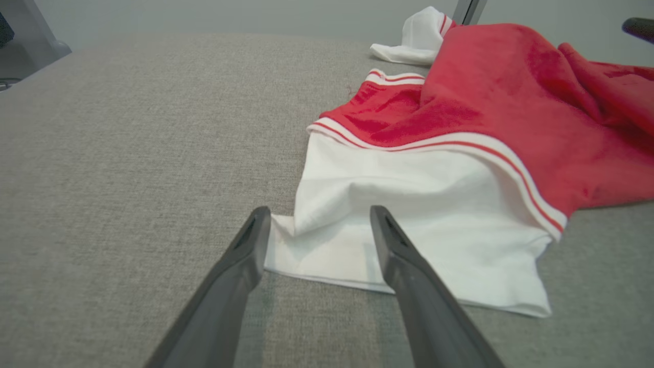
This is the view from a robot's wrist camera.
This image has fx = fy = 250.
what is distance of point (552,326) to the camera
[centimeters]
Roughly 10.7 centimeters from the viewpoint.

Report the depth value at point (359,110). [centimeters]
It's 17.9 centimeters away.

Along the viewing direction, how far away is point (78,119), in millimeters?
Maybe 173 millimeters.

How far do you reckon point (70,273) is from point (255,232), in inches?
~3.8 inches

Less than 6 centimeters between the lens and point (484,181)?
Nope

